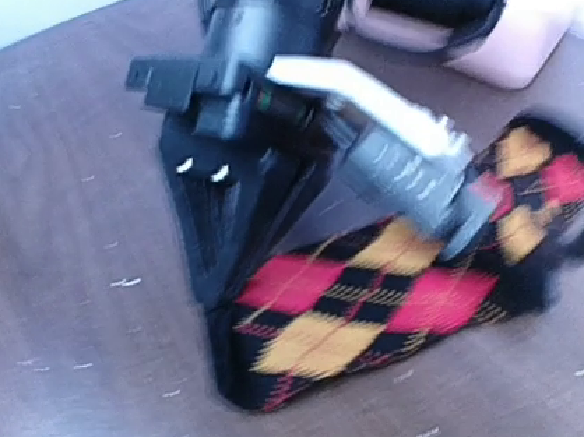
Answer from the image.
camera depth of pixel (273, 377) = 19 centimeters
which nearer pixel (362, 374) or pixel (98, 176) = Pixel (362, 374)
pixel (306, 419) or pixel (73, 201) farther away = Pixel (73, 201)
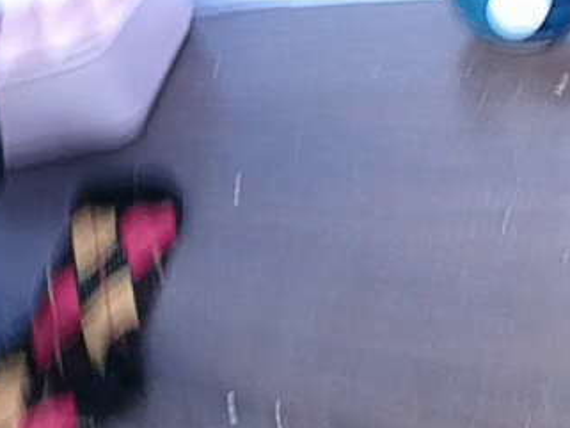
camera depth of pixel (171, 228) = 35 centimeters
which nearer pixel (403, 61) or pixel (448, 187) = Pixel (448, 187)
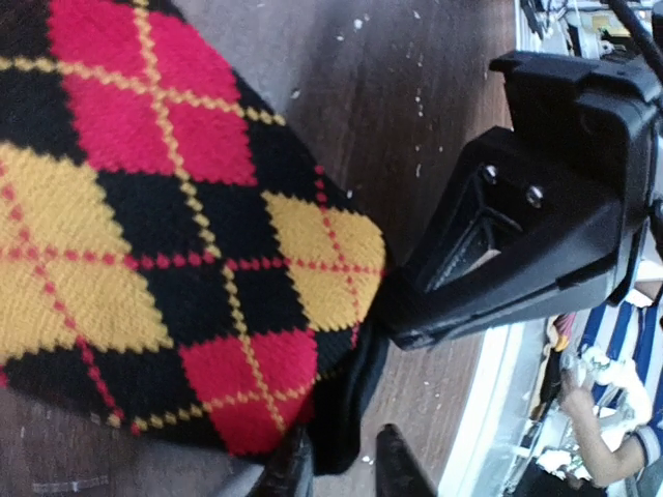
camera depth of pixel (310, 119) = 9 centimeters
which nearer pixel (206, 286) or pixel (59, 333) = Pixel (59, 333)
